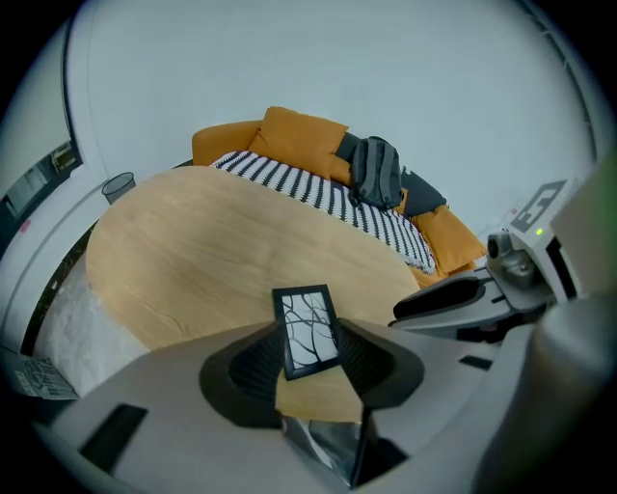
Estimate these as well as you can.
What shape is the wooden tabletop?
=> The wooden tabletop is rounded, like an oval.
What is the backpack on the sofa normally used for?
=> Carrying belongings
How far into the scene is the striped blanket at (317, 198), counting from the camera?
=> around 63.7 cm
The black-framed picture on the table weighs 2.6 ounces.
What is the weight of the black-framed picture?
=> 2.6 ounces
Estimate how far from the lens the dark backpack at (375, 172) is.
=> around 74.4 cm
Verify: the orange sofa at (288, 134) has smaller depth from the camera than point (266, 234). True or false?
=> false
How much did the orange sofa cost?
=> I can't tell the sofa's price from the photo.
